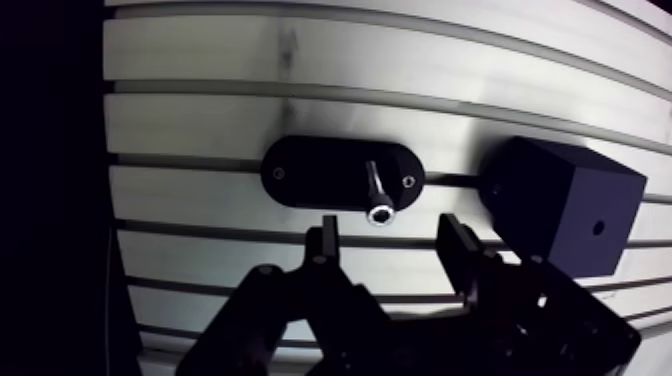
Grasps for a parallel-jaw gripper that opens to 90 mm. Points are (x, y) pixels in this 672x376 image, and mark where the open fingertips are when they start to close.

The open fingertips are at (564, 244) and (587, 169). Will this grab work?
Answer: No

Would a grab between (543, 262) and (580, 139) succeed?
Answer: Yes

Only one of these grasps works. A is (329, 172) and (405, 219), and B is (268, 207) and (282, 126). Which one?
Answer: A

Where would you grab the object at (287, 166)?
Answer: [[371, 236], [387, 139]]

